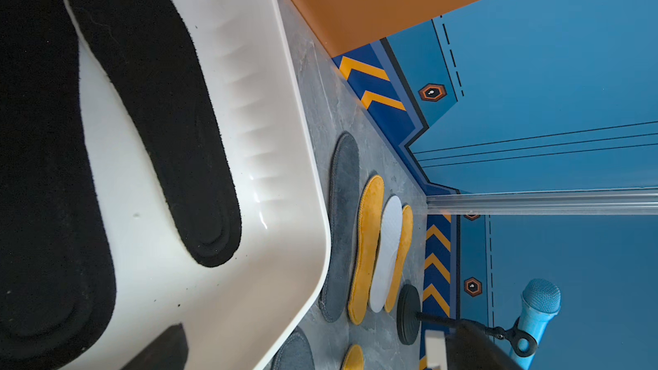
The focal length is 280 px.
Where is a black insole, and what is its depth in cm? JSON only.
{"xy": [134, 31], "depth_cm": 19.0}
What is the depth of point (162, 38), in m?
0.207
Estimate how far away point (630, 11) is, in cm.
31.3
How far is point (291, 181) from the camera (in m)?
0.262
